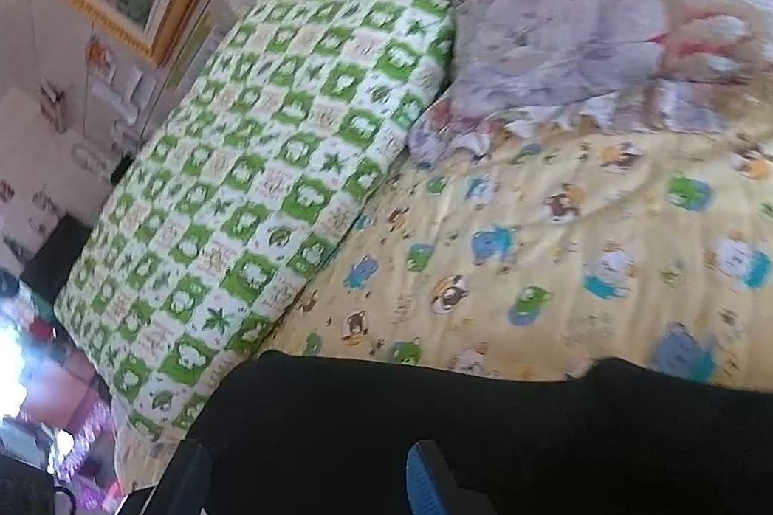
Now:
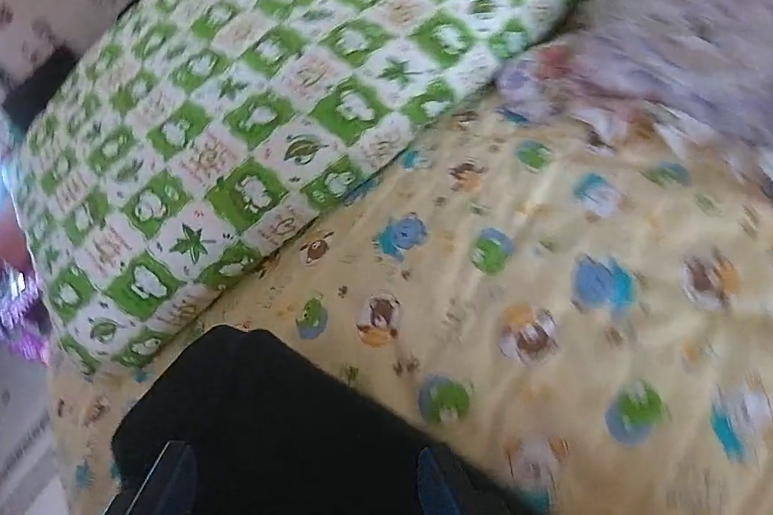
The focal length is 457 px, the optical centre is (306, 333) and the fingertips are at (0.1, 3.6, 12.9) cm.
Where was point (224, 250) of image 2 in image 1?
[241, 321]
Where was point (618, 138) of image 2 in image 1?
[486, 147]
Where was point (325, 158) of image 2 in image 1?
[298, 237]
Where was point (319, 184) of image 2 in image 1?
[299, 258]
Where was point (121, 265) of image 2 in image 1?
[168, 347]
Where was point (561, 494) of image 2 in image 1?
[489, 373]
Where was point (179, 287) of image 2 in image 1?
[214, 355]
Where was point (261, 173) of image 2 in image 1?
[255, 259]
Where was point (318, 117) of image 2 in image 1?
[286, 210]
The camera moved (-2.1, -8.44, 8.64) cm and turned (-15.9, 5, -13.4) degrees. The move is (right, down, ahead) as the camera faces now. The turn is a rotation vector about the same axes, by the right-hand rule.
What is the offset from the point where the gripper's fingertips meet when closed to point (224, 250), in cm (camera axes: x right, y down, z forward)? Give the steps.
Match in image 1: (241, 321)
Lens distortion: small
With the camera's turn undone = (241, 321) rotated by (15.9, -5, 13.4) degrees = (216, 168)
Parallax in y = 168 - 250 = -82 px
Pixels from centre = 168 - 333 = -165 px
Depth = (focal length * move down - pixels from centre * move ahead) / parallax = (457 * (-8.44) - (-165) * 8.64) / (-82) = (-3857.08 - (-1425.6)) / (-82) = -2431.48 / (-82) = 29.7 cm
Right of the camera ≈ -5.4 cm
Down from the camera ≈ -5.5 cm
Offset = (right, down, depth) - fingertips = (-5.4, -5.5, 29.7) - (0.1, 3.6, 12.9) = (-5.5, -9.1, 16.8) cm
Would closing now pinch that exact spot? no
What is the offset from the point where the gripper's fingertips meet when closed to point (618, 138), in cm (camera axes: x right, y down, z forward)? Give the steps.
Match in image 1: (486, 147)
Lens distortion: too large to triangulate
Estimated depth ≈ 19.9 cm
Right of the camera ≈ 18.0 cm
Down from the camera ≈ -11.2 cm
Offset = (right, down, depth) - fingertips = (18.0, -11.2, 19.9) - (0.1, 3.6, 12.9) = (17.9, -14.8, 7.0) cm
Would closing now pinch that exact spot? no
